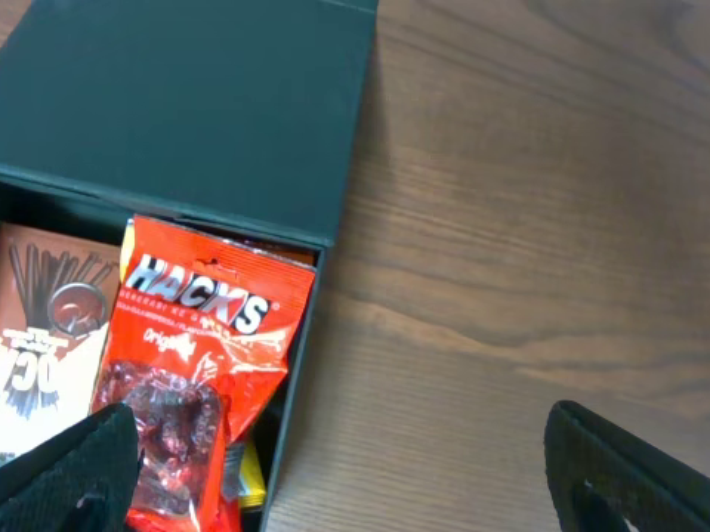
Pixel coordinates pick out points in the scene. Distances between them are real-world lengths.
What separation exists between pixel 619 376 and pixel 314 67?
11.64 inches

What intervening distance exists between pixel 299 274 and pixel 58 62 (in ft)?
0.56

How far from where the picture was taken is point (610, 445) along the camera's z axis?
0.249ft

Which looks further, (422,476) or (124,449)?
(422,476)

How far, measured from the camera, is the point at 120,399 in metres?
0.24

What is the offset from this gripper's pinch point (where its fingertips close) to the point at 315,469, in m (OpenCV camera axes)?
(-0.022, 0.102, 0.227)

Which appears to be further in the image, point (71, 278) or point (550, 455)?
point (71, 278)

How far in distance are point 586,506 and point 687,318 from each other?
334mm

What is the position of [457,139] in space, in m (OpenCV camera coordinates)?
(0.070, -0.087, 0.333)

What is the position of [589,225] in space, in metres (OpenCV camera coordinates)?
(0.165, -0.029, 0.344)

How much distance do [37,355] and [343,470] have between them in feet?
0.67

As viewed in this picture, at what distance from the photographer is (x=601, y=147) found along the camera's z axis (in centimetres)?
34.5

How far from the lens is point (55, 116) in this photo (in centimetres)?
23.2

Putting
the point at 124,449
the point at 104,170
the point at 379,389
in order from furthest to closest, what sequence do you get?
1. the point at 379,389
2. the point at 104,170
3. the point at 124,449

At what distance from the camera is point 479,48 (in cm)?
33.5

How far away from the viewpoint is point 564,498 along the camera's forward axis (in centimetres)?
9.0

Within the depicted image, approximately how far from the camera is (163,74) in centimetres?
26.0

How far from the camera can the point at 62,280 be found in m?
0.27

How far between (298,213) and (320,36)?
0.14 metres

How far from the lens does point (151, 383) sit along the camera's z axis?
0.24 metres

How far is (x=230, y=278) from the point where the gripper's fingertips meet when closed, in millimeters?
164

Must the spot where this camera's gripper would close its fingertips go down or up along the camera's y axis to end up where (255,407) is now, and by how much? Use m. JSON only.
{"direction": "down", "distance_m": 0.039}

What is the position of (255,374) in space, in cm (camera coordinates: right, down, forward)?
(-5.2, 5.6, 24.6)

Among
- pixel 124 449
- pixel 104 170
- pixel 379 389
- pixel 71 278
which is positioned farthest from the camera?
pixel 379 389

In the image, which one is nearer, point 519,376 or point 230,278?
point 230,278

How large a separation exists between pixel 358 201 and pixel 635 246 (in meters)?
0.20

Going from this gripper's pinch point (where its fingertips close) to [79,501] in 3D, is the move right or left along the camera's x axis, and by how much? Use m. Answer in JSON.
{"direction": "left", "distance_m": 0.040}
